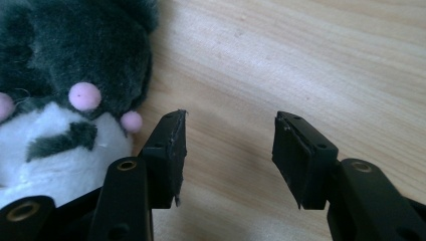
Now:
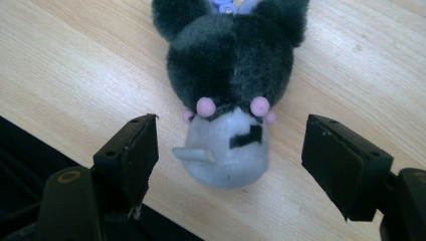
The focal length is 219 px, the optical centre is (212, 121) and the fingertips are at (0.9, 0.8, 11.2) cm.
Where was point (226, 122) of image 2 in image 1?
[26, 124]
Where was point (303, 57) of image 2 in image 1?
[180, 50]
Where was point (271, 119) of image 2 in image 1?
[132, 122]
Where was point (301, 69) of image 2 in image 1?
[181, 64]
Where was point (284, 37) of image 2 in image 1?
[121, 12]
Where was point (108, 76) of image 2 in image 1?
out of view
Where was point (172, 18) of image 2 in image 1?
out of view
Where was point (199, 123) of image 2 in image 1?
out of view
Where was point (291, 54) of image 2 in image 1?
[144, 37]
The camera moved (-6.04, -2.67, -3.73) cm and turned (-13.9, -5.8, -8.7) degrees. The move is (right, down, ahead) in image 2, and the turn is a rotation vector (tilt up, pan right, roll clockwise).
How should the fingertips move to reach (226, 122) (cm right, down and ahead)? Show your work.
Match in image 1: (26, 124)
Lens distortion: small
Corrected for the turn = (26, 124) rotated by (13.9, 5.8, 8.7) degrees = (60, 46)
Parallax in x = 60 − 226 = -166 px
Pixels from centre = 60 − 212 = -152 px
Depth = (focal length × move right − pixels from centre × move ahead) ÷ parallax = (219 × (-6.04) − (-152) × (-3.73)) ÷ (-166) = (-1322.76 − 566.96) ÷ (-166) = -1889.72 ÷ (-166) = 11.4 cm
Right of the camera = (x − centre x) × depth ÷ focal length = (226 − 212) × 11.4 ÷ 219 = 0.7 cm
Down from the camera = (y − centre y) × depth ÷ focal length = (122 − 121) × 11.4 ÷ 219 = 0.1 cm
From the fingertips = (right, down, depth) − fingertips = (0.7, 0.1, 11.4) − (0.9, 0.8, 11.2) = (-0.2, -0.7, 0.2) cm
Between the fingers? yes
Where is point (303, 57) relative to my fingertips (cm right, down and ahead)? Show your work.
Match in image 1: (180, 50)
Lens distortion: small
Corrected for the turn = (180, 50) rotated by (13.9, 5.8, 8.7) degrees = (217, -17)
Parallax in x = 217 − 303 = -86 px
Pixels from centre = 217 − 212 = 5 px
Depth = (focal length × move right − pixels from centre × move ahead) ÷ parallax = (219 × (-6.04) − 5 × (-3.73)) ÷ (-86) = (-1322.76 − (-18.65)) ÷ (-86) = -1304.11 ÷ (-86) = 15.2 cm
Right of the camera = (x − centre x) × depth ÷ focal length = (303 − 212) × 15.2 ÷ 219 = 6.3 cm
Down from the camera = (y − centre y) × depth ÷ focal length = (57 − 121) × 15.2 ÷ 219 = -4.4 cm
From the fingertips = (right, down, depth) − fingertips = (6.3, -4.4, 15.2) − (0.9, 0.8, 11.2) = (5.4, -5.2, 4.0) cm
Between the fingers? no
